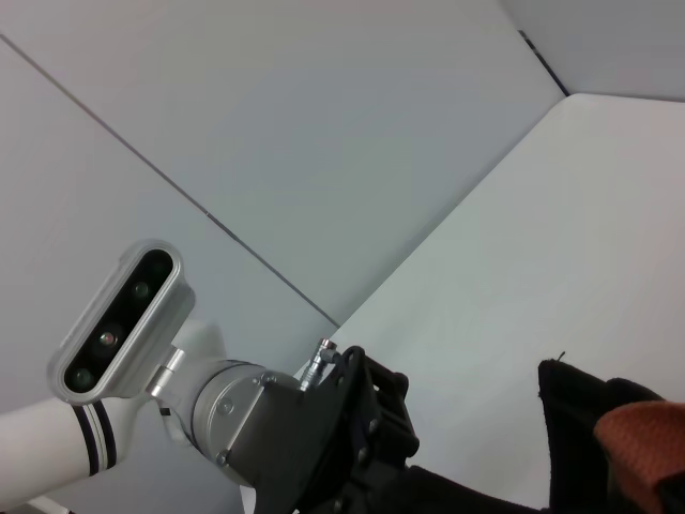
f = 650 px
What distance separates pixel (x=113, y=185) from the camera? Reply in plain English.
The camera sees pixel (x=113, y=185) at a depth of 66.9 cm.
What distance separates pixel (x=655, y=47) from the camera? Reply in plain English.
The camera sees pixel (x=655, y=47) at a depth of 59.1 cm.
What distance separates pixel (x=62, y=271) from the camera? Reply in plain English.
The camera sees pixel (x=62, y=271) at a depth of 68.2 cm.
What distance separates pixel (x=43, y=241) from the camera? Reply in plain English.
The camera sees pixel (x=43, y=241) at a depth of 66.6 cm.
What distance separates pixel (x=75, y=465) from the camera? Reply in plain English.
The camera sees pixel (x=75, y=465) at a depth of 40.2 cm.
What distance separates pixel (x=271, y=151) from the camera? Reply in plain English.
The camera sees pixel (x=271, y=151) at a depth of 70.7 cm.
